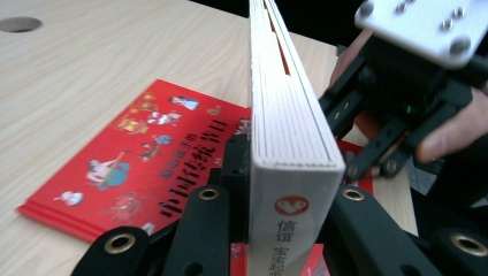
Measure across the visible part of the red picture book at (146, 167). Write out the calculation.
True size ≈ 17.4 cm
Opposite edges: (74, 235), (219, 100)
Apparent size = √((219 - 74)² + (235 - 100)²) = 198 px
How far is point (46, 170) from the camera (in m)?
0.196
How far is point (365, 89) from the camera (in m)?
0.167
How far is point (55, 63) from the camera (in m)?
0.290
